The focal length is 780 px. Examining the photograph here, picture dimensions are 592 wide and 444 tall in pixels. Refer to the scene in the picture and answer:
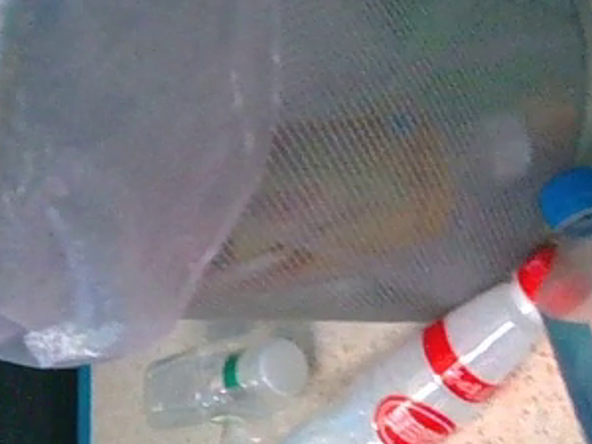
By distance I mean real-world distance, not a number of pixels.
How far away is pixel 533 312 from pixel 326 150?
142mm

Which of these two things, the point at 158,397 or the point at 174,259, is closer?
the point at 174,259

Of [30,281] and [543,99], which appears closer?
[30,281]

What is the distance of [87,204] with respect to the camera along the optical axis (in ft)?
0.750

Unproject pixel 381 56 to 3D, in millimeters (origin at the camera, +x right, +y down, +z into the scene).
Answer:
(31, -59, 285)

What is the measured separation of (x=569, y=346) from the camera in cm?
30.8

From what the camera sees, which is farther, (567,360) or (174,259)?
(567,360)

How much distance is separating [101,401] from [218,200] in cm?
65.7

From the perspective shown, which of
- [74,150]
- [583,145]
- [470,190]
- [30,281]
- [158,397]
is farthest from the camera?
[158,397]

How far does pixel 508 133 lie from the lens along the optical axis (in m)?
0.335

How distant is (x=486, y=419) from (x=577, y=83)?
17.2 cm

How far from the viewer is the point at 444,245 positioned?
13.49 inches

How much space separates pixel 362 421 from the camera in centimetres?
40.3

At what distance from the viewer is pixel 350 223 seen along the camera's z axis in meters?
0.305

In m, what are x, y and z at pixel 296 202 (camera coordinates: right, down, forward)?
(0.000, -0.007, 0.281)

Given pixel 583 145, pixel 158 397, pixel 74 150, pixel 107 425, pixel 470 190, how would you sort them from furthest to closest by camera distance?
pixel 107 425, pixel 158 397, pixel 583 145, pixel 470 190, pixel 74 150

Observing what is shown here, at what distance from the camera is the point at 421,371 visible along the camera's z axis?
0.382m

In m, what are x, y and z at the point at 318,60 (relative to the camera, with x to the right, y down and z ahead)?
(0.007, -0.054, 0.265)

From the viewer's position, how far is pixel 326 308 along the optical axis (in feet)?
1.185

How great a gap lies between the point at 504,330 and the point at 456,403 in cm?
4.6

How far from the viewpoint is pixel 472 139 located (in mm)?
322

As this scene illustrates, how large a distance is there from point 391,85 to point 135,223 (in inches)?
4.34

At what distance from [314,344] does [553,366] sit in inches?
7.63
